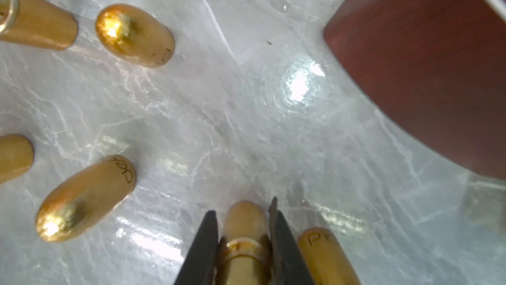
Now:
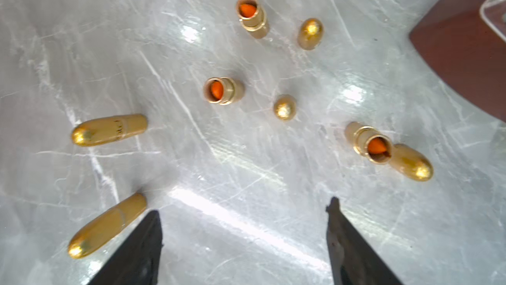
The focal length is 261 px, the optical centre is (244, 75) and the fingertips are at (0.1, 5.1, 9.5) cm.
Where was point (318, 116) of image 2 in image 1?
[175, 191]
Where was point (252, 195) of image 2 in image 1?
out of view
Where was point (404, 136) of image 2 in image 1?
[325, 212]
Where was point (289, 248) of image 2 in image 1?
out of view
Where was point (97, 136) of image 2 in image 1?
out of view
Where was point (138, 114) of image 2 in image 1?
out of view
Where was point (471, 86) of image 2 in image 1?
[428, 118]
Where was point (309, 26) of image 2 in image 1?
[106, 22]
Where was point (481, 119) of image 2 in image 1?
[443, 172]
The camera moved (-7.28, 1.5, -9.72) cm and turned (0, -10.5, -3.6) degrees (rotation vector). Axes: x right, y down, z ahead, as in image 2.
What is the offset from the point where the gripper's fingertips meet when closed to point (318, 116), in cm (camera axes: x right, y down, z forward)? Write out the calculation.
In image 1: (175, 191)
Lens distortion: small
Corrected for the turn = (175, 191) rotated by (0, 10.5, 3.6) degrees = (217, 184)
Shift in x = 217 - 318 = -101 px
Pixels from centre = 217 - 244 = -27 px
Depth = (focal length * move right - pixels from centre * move ahead) / shift = (261 * (-7.28) - (-27) * (-9.72)) / (-101) = (-1900.08 - 262.44) / (-101) = -2162.52 / (-101) = 21.4 cm
Right of the camera: about 6.0 cm
Down from the camera: about 3.1 cm
Offset = (right, down, depth) - fingertips = (6.0, 3.1, 21.4) - (0.1, 5.1, 9.5) = (5.9, -2.0, 11.9) cm
Between the fingers? no
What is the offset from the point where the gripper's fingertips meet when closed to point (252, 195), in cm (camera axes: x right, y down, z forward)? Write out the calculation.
In image 1: out of view, so can't triangulate
Depth by eye: about 22.2 cm
Right of the camera: about 0.7 cm
Down from the camera: about 9.4 cm
Offset = (right, down, depth) - fingertips = (0.7, 9.4, 22.2) - (0.1, 5.1, 9.5) = (0.6, 4.3, 12.7) cm
Between the fingers? no
